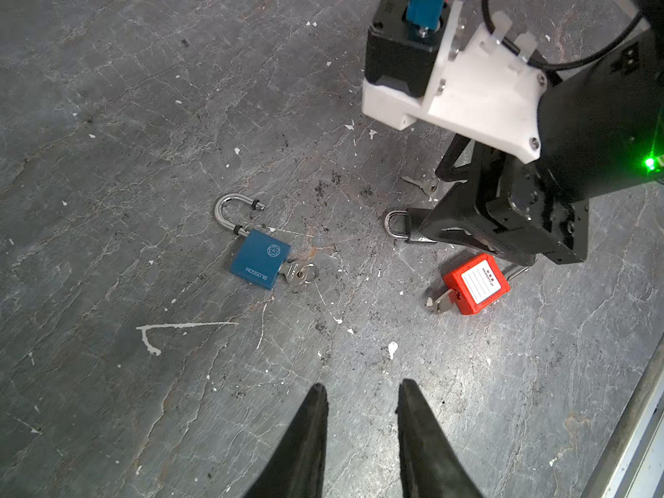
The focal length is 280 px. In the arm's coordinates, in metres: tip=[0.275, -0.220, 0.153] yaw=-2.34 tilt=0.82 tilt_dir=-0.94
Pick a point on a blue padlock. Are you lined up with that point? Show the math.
Blue padlock: at (258, 262)
Going straight down, the gripper lands at: (328, 371)
Gap right in the image ≈ -0.058 m
Gap up in the image ≈ 0.076 m
Image right, in the arm's axes = (cos(yaw), sin(yaw)) = (cos(-2.34), sin(-2.34)) = (-0.696, -0.718)
Image up, in the arm's axes = (-sin(yaw), cos(yaw)) = (0.718, -0.696)
Move = gap right × image right + gap up × image up = -0.058 × (-0.696, -0.718) + 0.076 × (0.718, -0.696) = (0.095, -0.011) m
Goal = tip + move = (0.275, -0.220) + (0.095, -0.011) = (0.370, -0.231) m
Length of the move = √(0.095² + (-0.011)²) = 0.096 m
Lined up (within 0.02 m)? 0.096 ≥ 0.02, so no
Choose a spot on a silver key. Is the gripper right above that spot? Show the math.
Silver key: at (427, 185)
Going straight down, the gripper lands at: (328, 371)
Gap right in the image ≈ 0.097 m
Gap up in the image ≈ 0.162 m
Image right, in the arm's axes = (cos(yaw), sin(yaw)) = (cos(-2.34), sin(-2.34)) = (-0.696, -0.718)
Image up, in the arm's axes = (-sin(yaw), cos(yaw)) = (0.718, -0.696)
Move = gap right × image right + gap up × image up = 0.097 × (-0.696, -0.718) + 0.162 × (0.718, -0.696) = (0.049, -0.182) m
Goal = tip + move = (0.275, -0.220) + (0.049, -0.182) = (0.324, -0.402) m
Length of the move = √(0.049² + (-0.182)²) = 0.188 m
Lined up (within 0.02 m)? 0.188 ≥ 0.02, so no
